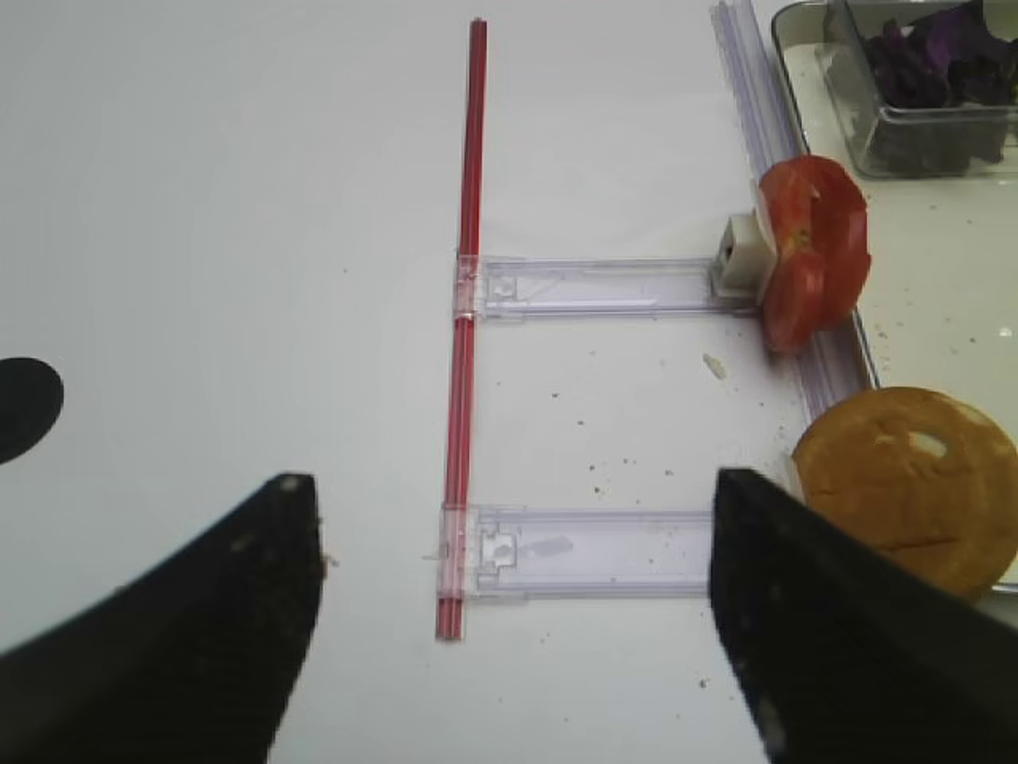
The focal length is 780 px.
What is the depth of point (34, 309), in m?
0.412
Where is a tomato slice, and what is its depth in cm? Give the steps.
Position in the image: (815, 202)
Edge pixels: (814, 156), (818, 328)
Size in pixels = √((818 - 814)² + (328 - 156)²) = 172 px
Actual size ≈ 8.3 cm
Distance from the camera = focal length × actual size / size in pixels = 780 × 8.3 / 172 = 37.6 cm
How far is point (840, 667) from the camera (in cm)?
6.8
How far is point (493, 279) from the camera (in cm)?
41.2
